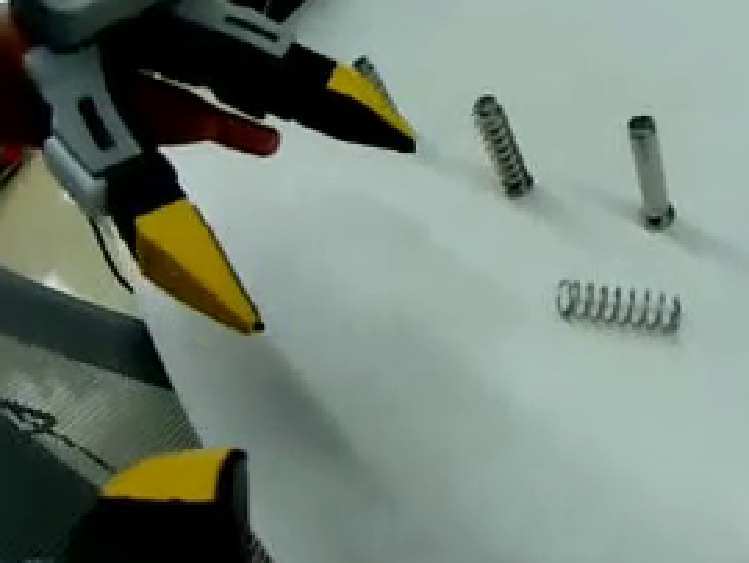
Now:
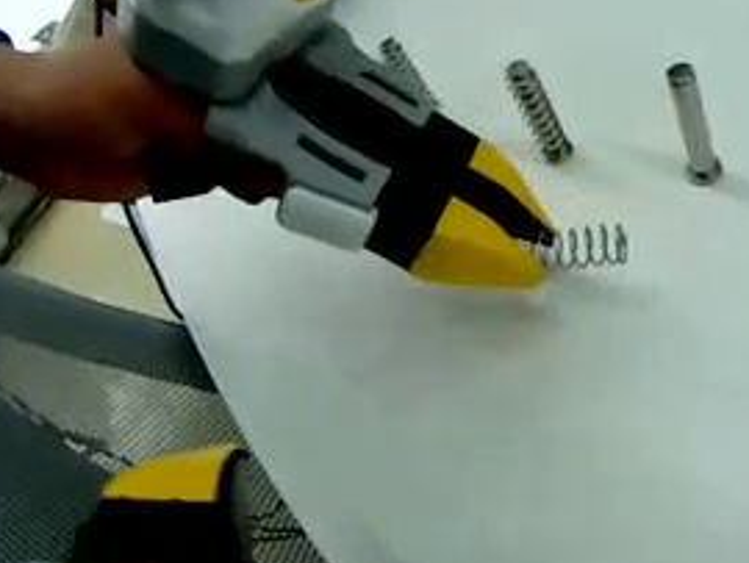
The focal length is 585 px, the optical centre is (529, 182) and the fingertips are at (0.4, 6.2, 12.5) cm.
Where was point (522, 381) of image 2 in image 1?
[481, 402]
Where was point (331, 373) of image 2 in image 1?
[289, 380]
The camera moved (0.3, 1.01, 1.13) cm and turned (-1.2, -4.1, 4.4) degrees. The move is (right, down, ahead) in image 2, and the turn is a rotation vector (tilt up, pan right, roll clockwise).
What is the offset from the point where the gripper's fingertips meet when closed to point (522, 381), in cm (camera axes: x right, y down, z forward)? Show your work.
Match in image 1: (481, 402)
Lens distortion: too large to triangulate
Depth by eye ~ 22.1 cm
Right of the camera ~ -0.3 cm
Down from the camera ~ 7.8 cm
Offset = (right, down, depth) - fingertips = (-0.3, 7.8, 22.1) - (0.4, 6.2, 12.5) = (-0.7, 1.6, 9.6) cm
Between the fingers? no
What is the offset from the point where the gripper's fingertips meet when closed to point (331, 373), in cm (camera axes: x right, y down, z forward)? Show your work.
Match in image 1: (289, 380)
Lens distortion: too large to triangulate
Depth by eye ~ 26.0 cm
Right of the camera ~ -9.5 cm
Down from the camera ~ 9.2 cm
Offset = (right, down, depth) - fingertips = (-9.5, 9.2, 26.0) - (0.4, 6.2, 12.5) = (-9.9, 3.0, 13.5) cm
Between the fingers? no
